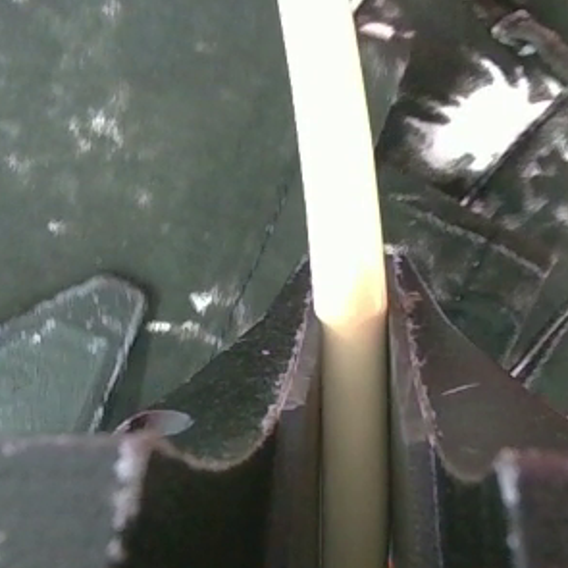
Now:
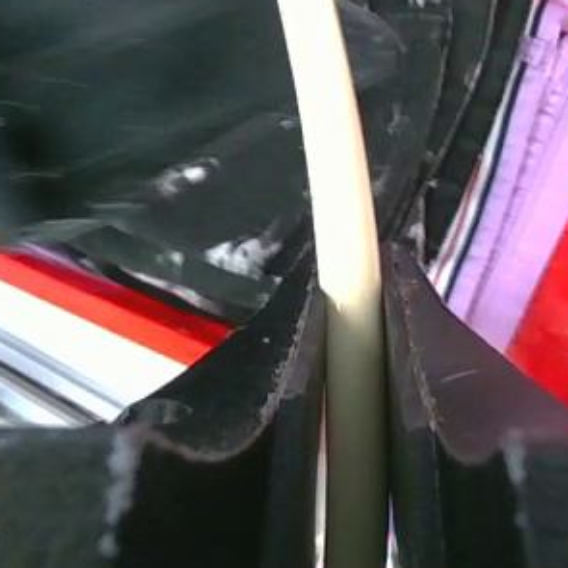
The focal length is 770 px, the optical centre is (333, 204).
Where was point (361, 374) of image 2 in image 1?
moved
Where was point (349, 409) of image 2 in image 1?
moved
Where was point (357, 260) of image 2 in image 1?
moved
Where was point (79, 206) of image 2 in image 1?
moved
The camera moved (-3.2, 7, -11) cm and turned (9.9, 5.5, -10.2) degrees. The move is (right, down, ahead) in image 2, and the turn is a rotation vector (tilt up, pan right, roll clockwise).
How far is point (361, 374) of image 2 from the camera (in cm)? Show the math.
Same point in image 1: it moved, so can't triangulate
Depth by eye ≈ 11.1 cm
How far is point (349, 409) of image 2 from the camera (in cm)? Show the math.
Same point in image 1: it moved, so can't triangulate
Depth by eye ≈ 11.0 cm
